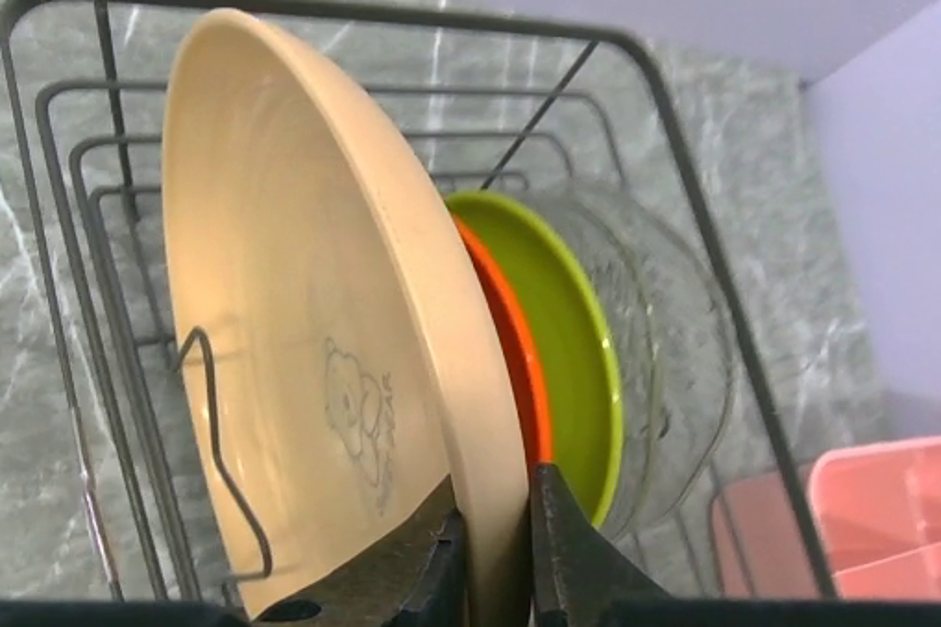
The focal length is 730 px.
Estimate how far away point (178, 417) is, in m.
0.297
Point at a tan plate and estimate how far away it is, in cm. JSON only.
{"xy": [322, 267], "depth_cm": 19.0}
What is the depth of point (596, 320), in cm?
22.8
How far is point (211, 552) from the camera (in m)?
0.293
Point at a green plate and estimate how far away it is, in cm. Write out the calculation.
Location: (561, 304)
Edges: (499, 195), (618, 476)
Size in the image = √((618 - 499)² + (476 - 195)²) = 305 px
Real size ≈ 10.3 cm
Distance = focal length × real size / size in the image = 730 × 10.3 / 305 = 24.7 cm
